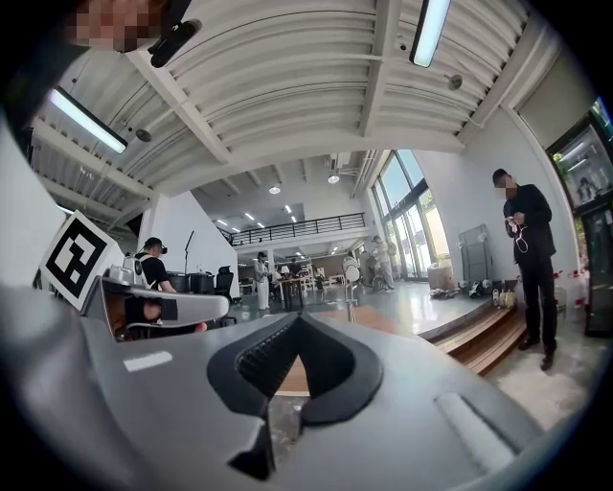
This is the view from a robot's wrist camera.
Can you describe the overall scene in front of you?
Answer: You are in a bright, high-ceilinged indoor space with white walls, tall windows and an upper level with a railing. Your dark gripper jaws are in the foreground, a person in dark clothes stands on the right, and someone is seated on the left. More people and furniture can be seen further back.
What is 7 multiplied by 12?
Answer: 84
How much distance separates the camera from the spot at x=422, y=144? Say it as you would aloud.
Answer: One hundred fifty-four centimetres
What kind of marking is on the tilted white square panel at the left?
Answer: A black-and-white blocky marker pattern
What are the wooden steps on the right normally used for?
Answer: They are used for walking up or down between two floor levels.
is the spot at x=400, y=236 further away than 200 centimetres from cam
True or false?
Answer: True
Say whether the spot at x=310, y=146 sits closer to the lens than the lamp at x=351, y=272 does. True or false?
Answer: False
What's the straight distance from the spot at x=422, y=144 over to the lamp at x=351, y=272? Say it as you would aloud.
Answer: Two hundred forty-six centimetres
